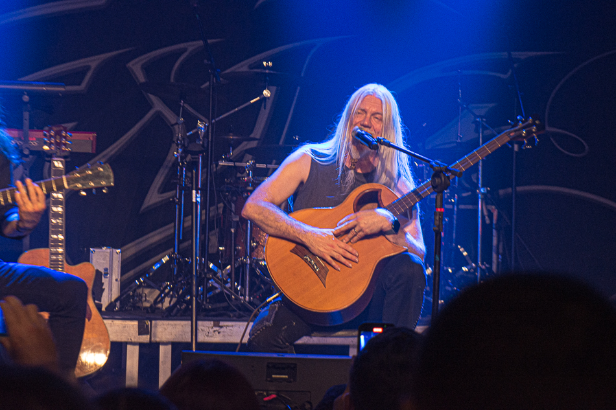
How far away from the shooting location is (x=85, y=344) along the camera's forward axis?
418 cm

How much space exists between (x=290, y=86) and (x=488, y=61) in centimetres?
273

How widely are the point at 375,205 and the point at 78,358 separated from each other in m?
2.38

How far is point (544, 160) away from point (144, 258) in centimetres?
536

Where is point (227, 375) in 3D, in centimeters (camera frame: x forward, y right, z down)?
(120, -18, 39)

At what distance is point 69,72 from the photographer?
7059 mm

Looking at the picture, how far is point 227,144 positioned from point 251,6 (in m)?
1.90

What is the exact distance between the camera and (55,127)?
5262 mm

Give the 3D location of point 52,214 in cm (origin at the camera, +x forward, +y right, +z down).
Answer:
(485, -233, 9)

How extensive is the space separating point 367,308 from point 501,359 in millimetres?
3396

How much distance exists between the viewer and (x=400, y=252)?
374cm

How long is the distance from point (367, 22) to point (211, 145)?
339 cm

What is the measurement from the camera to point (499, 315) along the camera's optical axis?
48 cm

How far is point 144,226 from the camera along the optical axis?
7.11 meters

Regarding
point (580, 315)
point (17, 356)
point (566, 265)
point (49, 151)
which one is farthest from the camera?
point (566, 265)

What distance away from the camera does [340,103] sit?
7.48 meters

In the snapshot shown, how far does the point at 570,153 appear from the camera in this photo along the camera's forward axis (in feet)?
22.0

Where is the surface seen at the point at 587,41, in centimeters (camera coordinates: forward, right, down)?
(672, 353, -207)

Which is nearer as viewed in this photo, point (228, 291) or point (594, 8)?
point (228, 291)

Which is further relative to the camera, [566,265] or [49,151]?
[566,265]

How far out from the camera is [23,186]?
3539 mm

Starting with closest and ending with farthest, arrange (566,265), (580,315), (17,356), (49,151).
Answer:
(580,315), (17,356), (49,151), (566,265)

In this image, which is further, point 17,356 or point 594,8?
point 594,8
